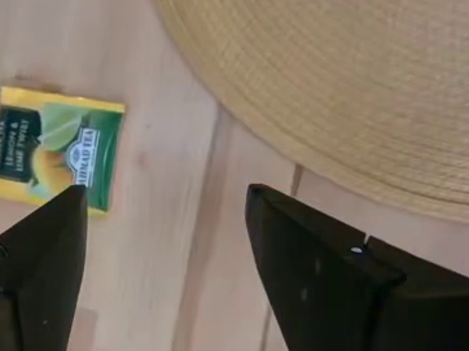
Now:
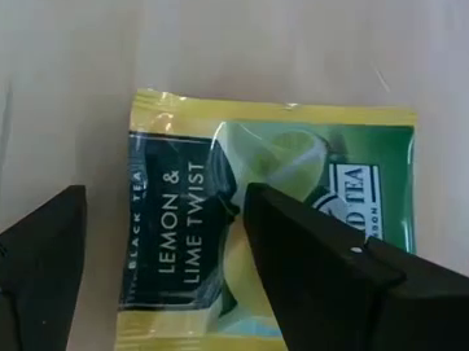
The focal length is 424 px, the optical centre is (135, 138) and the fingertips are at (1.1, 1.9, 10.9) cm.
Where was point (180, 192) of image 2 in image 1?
[18, 132]
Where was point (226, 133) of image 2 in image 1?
[41, 108]
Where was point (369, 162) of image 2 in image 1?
[97, 128]
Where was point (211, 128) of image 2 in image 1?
[36, 105]
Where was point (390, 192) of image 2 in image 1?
[102, 143]
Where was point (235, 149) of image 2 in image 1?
[44, 116]
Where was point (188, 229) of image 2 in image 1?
[18, 148]
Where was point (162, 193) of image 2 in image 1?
[10, 131]
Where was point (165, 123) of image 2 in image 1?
[16, 101]
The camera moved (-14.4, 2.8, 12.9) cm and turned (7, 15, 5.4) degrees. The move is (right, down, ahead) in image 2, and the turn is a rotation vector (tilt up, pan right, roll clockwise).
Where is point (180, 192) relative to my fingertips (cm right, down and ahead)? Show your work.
In image 1: (18, 132)
Lens distortion: small
With the camera's turn undone = (18, 132) rotated by (-7, -15, -5.4) degrees = (-113, 205)
Disparity in x = -113 − 180 = -293 px
Pixels from centre = -113 − 135 = -248 px
Depth = (focal length × move right − pixels from centre × move ahead) / disparity = (424 × (-14.4) − (-248) × 12.9) / (-293) = (-6105.6 − (-3199.2)) / (-293) = -2906.4 / (-293) = 9.9 cm
Right of the camera = (x − centre x) × depth / focal length = (180 − 135) × 9.9 / 424 = 1.1 cm
Down from the camera = (y − centre y) × depth / focal length = (192 − 138) × 9.9 / 424 = 1.3 cm
Offset = (right, down, depth) − fingertips = (1.1, 1.3, 9.9) − (1.1, 1.9, 10.9) = (0.0, -0.6, -1.0) cm
Between the fingers? yes
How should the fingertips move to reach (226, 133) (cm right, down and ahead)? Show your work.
In image 1: (41, 108)
Lens distortion: small
With the camera's turn undone = (41, 108) rotated by (-7, -15, -5.4) degrees = (-86, 175)
Disparity in x = -86 − 226 = -312 px
Pixels from centre = -86 − 135 = -221 px
Depth = (focal length × move right − pixels from centre × move ahead) / disparity = (424 × (-14.4) − (-221) × 12.9) / (-312) = (-6105.6 − (-2850.9)) / (-312) = -3254.7 / (-312) = 10.4 cm
Right of the camera = (x − centre x) × depth / focal length = (226 − 135) × 10.4 / 424 = 2.2 cm
Down from the camera = (y − centre y) × depth / focal length = (133 − 138) × 10.4 / 424 = -0.1 cm
Offset = (right, down, depth) − fingertips = (2.2, -0.1, 10.4) − (1.1, 1.9, 10.9) = (1.1, -2.0, -0.5) cm
Between the fingers? no
